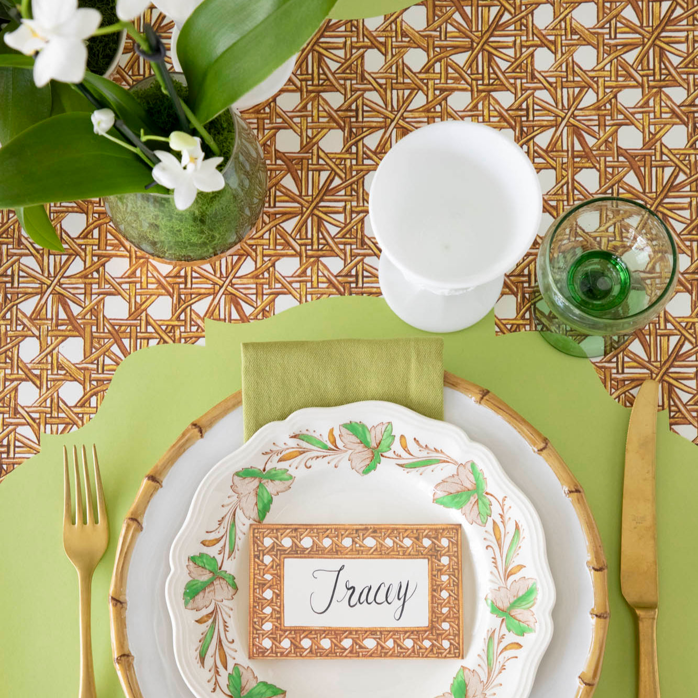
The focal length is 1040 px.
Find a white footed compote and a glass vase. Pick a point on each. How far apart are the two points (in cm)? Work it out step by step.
White footed compote: at (452, 222), depth: about 45.4 cm
Glass vase: at (206, 210), depth: about 41.6 cm
Gap across the image: about 10.2 cm
Depth gap = 45.4 - 41.6 = 3.8 cm
Distance = sqrt(gap across the image^2 + depth gap^2) = sqrt(10.2^2 + 3.8^2) = 10.9 cm
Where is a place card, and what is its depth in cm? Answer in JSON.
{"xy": [355, 590], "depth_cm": 44.4}
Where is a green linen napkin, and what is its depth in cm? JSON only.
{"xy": [340, 376], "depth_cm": 44.9}
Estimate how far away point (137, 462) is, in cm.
47.2
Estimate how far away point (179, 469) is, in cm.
44.3
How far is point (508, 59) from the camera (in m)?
0.488
